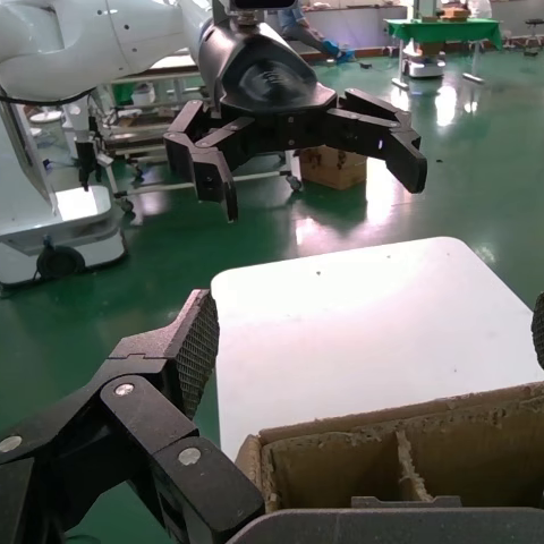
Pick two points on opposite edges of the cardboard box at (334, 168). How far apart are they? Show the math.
True span ≈ 42.8 cm
Opposite edges: (300, 160), (365, 176)
Span in the image = sqrt((365 - 300)^2 + (176 - 160)^2) = 67 px
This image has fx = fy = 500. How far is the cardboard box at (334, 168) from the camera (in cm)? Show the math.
Distance = focal length * true span / span in the image = 500 * 42.8 / 67 = 319.4 cm
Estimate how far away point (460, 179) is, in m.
3.220
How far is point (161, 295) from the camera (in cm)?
211.5
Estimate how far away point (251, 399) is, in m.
0.762
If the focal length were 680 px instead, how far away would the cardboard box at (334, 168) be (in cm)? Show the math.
Distance = focal length * true span / span in the image = 680 * 42.8 / 67 = 434.4 cm
